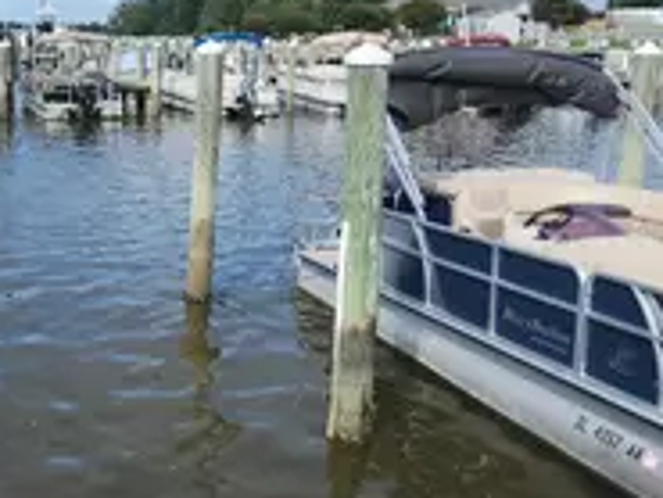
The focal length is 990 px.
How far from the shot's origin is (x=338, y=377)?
770cm

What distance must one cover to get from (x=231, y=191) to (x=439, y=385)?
11.3m

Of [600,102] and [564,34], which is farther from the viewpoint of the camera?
[564,34]

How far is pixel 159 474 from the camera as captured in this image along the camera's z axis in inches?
284

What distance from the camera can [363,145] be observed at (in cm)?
727

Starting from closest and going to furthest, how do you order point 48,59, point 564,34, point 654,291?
point 654,291 < point 48,59 < point 564,34

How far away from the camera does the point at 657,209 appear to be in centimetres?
943

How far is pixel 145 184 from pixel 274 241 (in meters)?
6.13

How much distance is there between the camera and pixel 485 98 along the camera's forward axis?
10896 millimetres

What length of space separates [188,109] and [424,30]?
134ft

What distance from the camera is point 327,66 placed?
41.7 metres

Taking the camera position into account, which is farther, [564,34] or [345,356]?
[564,34]

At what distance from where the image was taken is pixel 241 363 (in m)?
9.64

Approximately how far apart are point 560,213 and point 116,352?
4341 mm

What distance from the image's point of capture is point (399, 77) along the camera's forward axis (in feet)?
35.0

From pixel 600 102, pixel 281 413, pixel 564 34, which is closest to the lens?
pixel 281 413

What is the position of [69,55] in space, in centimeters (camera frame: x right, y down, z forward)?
(-1232, -914, 4482)

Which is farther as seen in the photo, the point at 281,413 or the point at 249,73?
the point at 249,73

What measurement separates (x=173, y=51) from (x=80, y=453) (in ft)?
126

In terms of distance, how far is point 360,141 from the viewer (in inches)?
286

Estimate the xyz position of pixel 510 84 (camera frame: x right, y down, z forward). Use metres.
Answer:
(1.71, -1.66, 10.47)

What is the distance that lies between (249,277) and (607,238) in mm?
5595

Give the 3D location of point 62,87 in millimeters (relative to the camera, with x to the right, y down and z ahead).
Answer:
(-9603, -5782, 33987)
